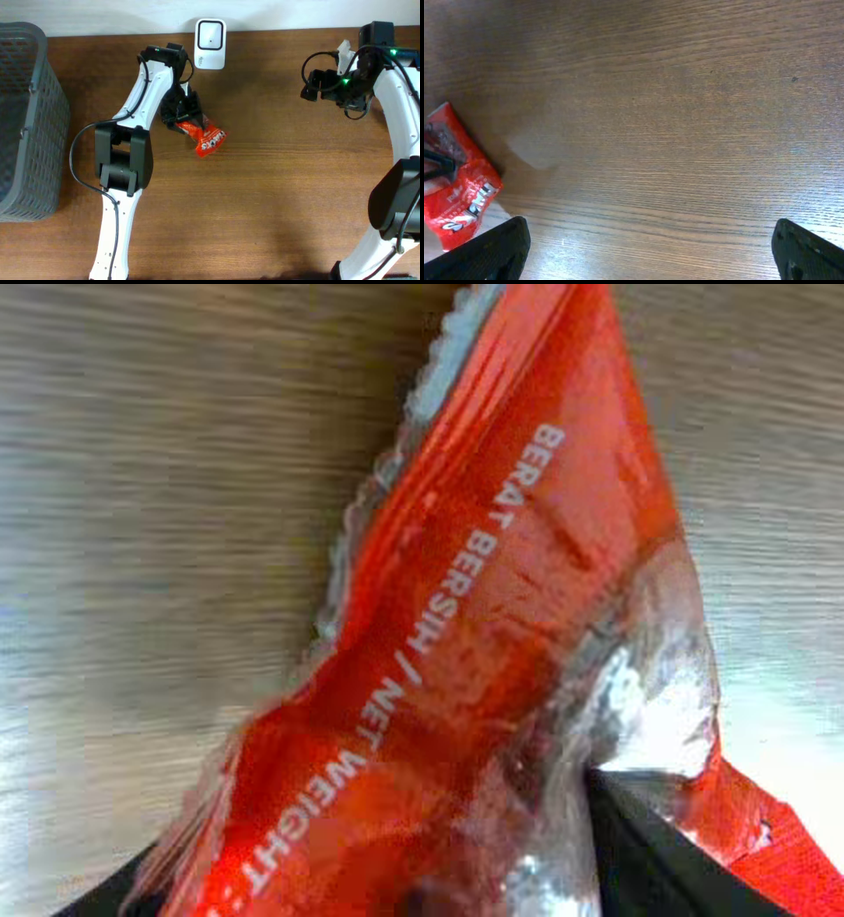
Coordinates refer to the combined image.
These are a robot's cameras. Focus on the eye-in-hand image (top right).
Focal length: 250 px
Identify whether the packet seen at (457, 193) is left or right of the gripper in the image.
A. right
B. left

B

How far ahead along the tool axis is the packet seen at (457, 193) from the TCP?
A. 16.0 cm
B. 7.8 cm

A

